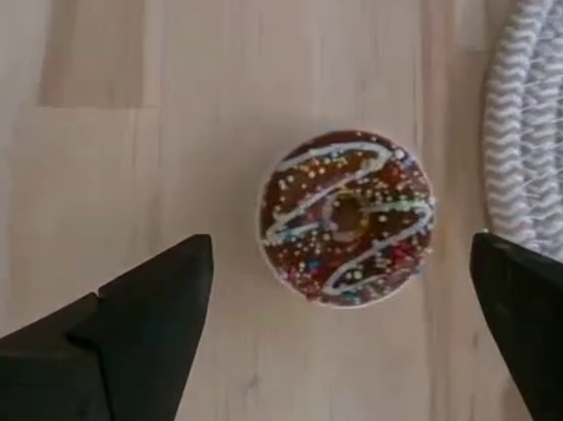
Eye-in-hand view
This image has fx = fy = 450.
Could you tell me the width of the donut, in millimetres?
=> 45mm.
